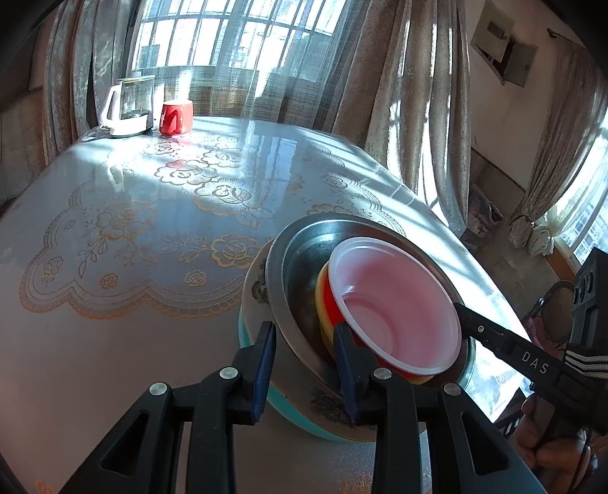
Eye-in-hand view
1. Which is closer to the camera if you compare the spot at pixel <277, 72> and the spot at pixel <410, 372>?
The spot at pixel <410, 372> is the nearer one.
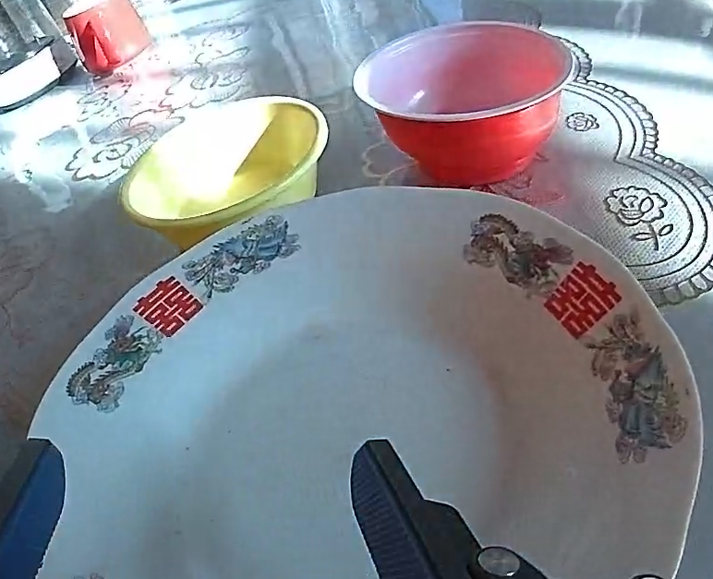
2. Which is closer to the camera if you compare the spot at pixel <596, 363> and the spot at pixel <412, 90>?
The spot at pixel <596, 363> is the nearer one.
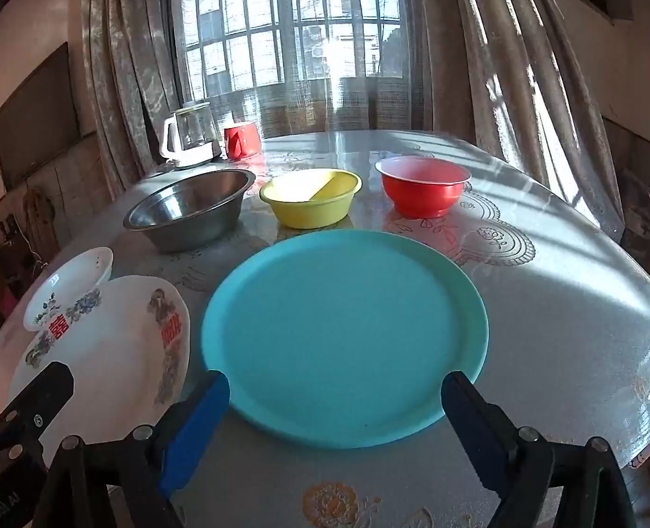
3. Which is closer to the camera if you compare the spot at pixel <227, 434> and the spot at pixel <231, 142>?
The spot at pixel <227, 434> is the nearer one.
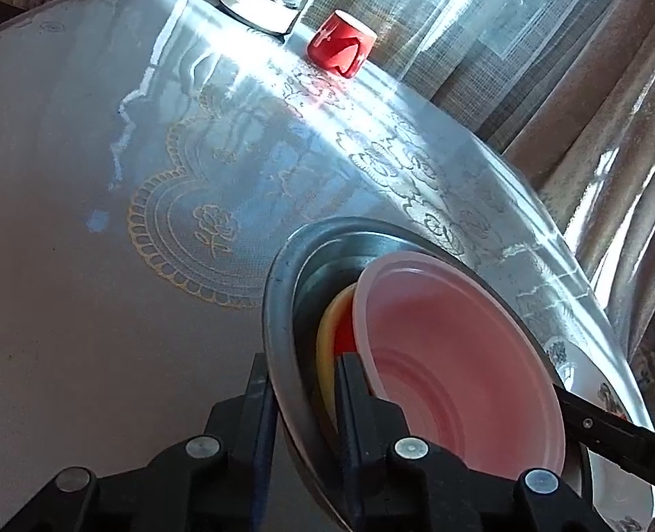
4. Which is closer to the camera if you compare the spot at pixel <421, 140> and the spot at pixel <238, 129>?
The spot at pixel <238, 129> is the nearer one.
